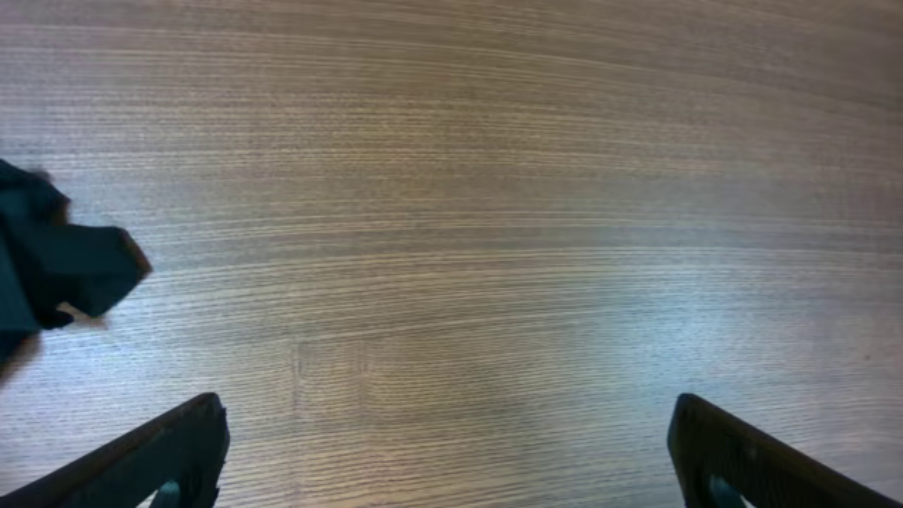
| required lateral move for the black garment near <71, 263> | left |
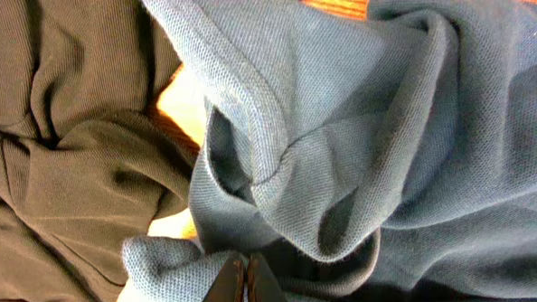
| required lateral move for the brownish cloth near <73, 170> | left |
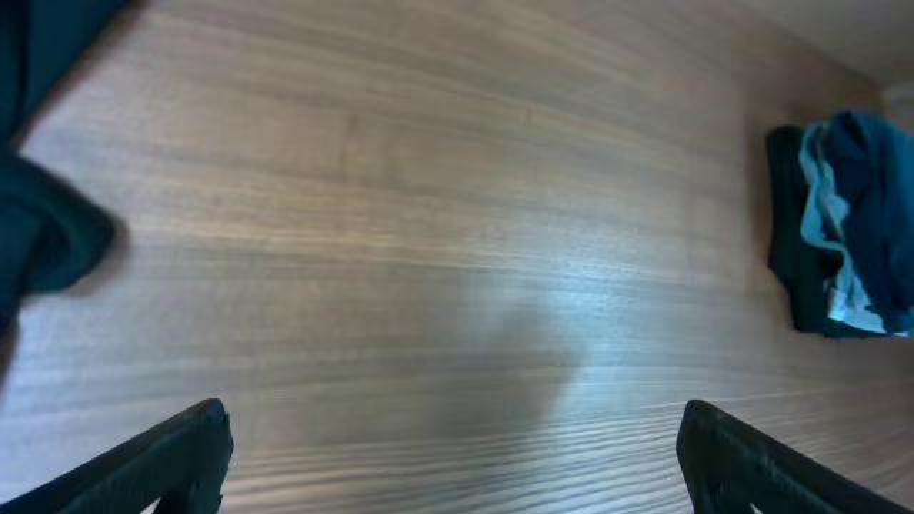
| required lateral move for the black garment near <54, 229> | left |
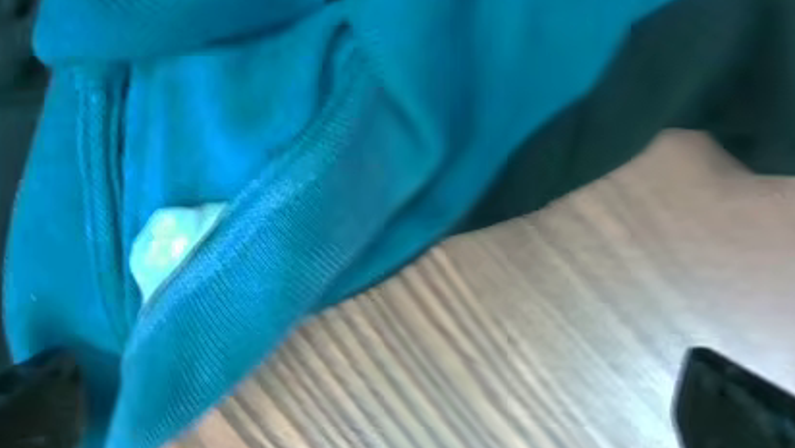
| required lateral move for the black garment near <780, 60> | right |
